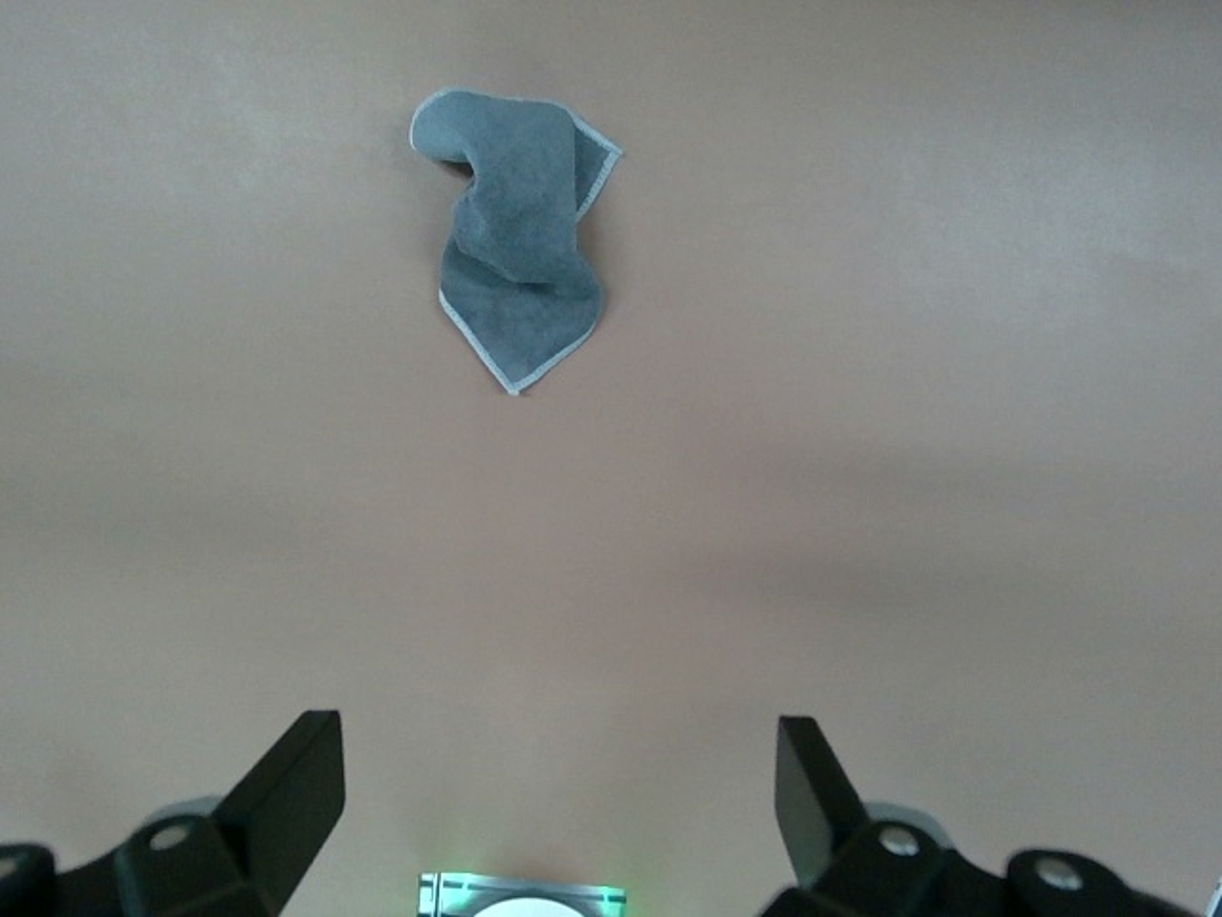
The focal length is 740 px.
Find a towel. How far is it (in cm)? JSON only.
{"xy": [520, 287], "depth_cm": 54.5}
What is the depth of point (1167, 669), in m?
0.635
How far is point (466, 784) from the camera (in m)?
0.658
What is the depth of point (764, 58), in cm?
51.9
